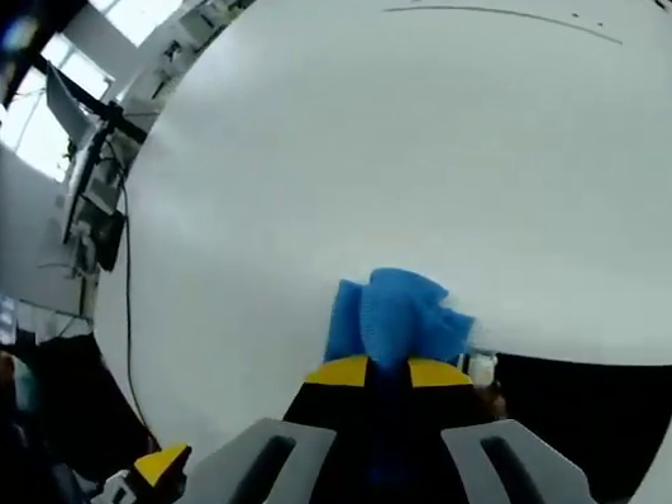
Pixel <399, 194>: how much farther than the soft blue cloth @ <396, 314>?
1.7 inches
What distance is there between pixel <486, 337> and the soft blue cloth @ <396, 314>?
2.1 inches
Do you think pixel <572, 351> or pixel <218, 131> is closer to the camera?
pixel <572, 351>
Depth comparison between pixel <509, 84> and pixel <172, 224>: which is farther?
pixel <172, 224>
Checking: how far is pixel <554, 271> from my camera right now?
4.1 inches
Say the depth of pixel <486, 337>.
4.5 inches
